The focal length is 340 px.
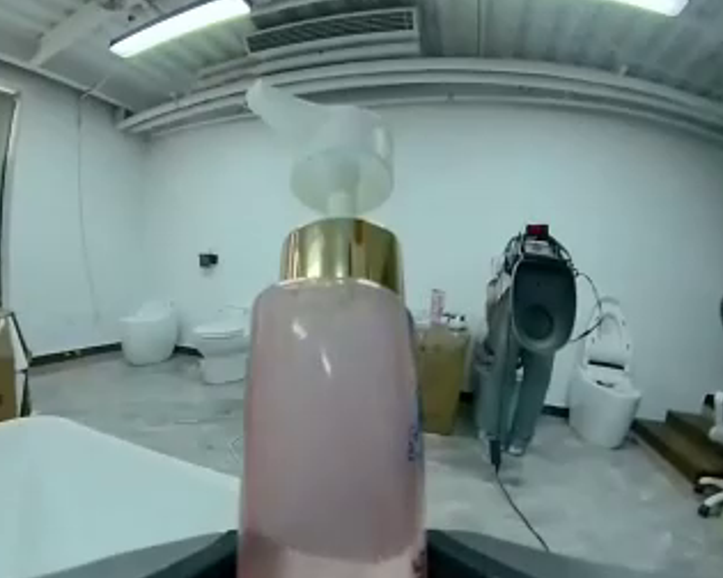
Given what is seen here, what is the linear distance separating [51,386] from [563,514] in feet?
11.84

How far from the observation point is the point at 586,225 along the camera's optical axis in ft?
8.72

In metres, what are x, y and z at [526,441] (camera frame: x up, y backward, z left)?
(-0.873, -1.845, -1.008)

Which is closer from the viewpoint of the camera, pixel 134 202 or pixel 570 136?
pixel 570 136

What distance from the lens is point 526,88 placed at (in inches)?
103.36

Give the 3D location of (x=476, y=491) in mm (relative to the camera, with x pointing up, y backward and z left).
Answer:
(-945, -1437, -569)

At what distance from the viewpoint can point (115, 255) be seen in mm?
3533

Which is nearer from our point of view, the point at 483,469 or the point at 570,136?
the point at 483,469

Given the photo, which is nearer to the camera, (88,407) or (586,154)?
(88,407)

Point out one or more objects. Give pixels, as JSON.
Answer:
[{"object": "bottle", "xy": [331, 535]}]

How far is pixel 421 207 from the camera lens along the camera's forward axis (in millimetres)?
3025

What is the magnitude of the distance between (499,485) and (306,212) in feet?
9.05

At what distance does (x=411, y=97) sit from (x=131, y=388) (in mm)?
3387

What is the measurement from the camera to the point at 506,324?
178.8cm

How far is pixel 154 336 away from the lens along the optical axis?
3.18m

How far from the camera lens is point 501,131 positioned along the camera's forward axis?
285.0 centimetres

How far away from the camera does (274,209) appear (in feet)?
11.13

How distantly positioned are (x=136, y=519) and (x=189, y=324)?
367.7cm
